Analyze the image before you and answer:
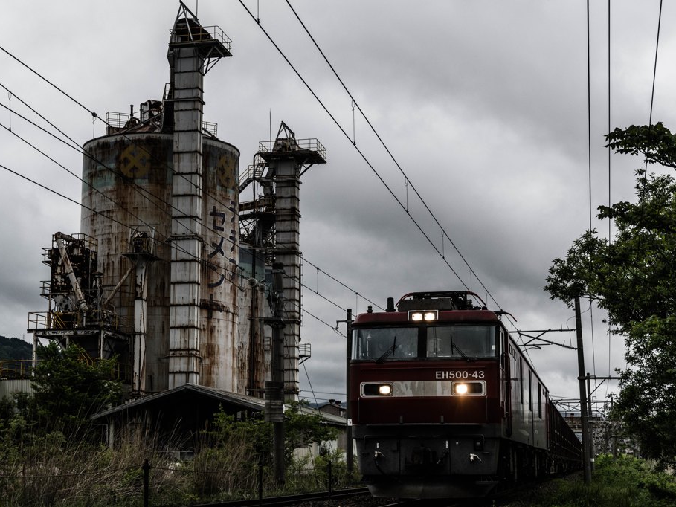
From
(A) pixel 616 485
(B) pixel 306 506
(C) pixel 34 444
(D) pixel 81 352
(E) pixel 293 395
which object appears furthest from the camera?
(E) pixel 293 395

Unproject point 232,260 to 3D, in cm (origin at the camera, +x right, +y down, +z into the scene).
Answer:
(-658, 44, 5246)

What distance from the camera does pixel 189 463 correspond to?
22.1m

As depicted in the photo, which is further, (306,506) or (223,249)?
(223,249)

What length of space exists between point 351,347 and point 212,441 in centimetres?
2302

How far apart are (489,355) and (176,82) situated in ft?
124

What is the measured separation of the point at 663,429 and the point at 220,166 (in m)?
32.6

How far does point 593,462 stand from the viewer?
53.9 metres

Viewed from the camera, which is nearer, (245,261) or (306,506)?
(306,506)

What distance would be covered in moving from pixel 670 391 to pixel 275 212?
136 feet

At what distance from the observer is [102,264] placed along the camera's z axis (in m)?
50.5

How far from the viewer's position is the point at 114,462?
17.2 meters

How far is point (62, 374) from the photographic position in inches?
1653

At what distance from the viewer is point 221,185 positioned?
2053 inches

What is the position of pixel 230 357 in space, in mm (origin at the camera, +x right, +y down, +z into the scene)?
(-6731, 6523, 52553)

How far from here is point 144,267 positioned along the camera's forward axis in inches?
1940

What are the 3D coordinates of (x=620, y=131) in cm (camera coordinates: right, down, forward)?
(458, -197, 1356)

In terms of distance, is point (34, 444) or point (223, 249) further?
point (223, 249)

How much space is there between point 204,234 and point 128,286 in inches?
220

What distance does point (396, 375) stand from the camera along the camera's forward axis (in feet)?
54.9

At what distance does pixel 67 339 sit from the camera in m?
48.5

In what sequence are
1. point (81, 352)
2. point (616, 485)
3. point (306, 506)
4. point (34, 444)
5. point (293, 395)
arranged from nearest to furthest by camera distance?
point (34, 444)
point (306, 506)
point (616, 485)
point (81, 352)
point (293, 395)

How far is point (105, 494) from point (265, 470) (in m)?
9.49
